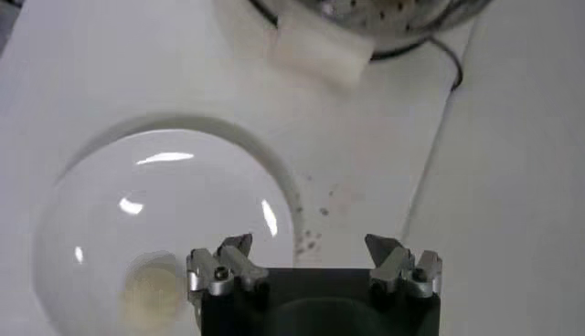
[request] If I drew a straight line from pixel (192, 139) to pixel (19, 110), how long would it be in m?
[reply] 0.201 meters.
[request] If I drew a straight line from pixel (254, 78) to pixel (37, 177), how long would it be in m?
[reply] 0.300 meters.
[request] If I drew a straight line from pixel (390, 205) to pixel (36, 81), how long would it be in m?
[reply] 0.519 meters.
